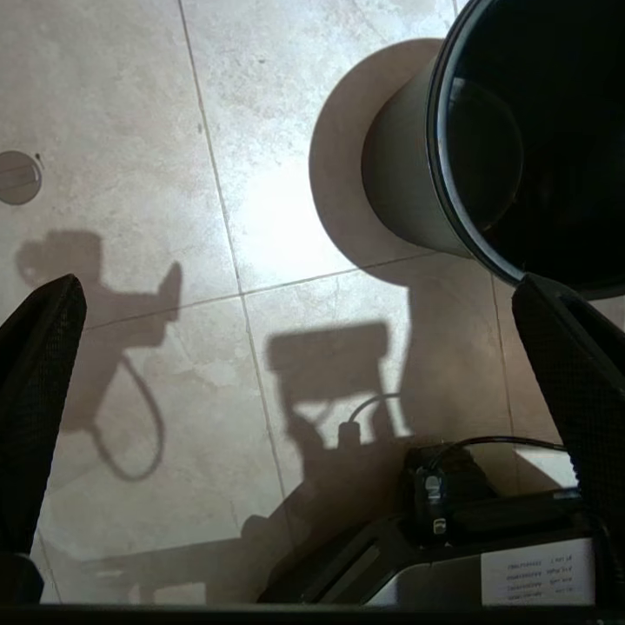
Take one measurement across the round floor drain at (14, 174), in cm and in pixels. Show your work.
True size ≈ 5.8 cm
Endpoints: (14, 151), (14, 204)
Apparent size = 204 − 151 = 53 px
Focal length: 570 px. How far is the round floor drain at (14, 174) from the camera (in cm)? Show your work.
Distance from the camera = focal length × true size / apparent size = 570 × 5.8 / 53 = 62.4 cm
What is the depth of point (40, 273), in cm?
65.7
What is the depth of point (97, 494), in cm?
69.9
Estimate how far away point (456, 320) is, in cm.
70.4
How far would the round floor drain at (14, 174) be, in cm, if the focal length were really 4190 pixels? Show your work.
Distance from the camera = focal length × true size / apparent size = 4190 × 5.8 / 53 = 458.5 cm
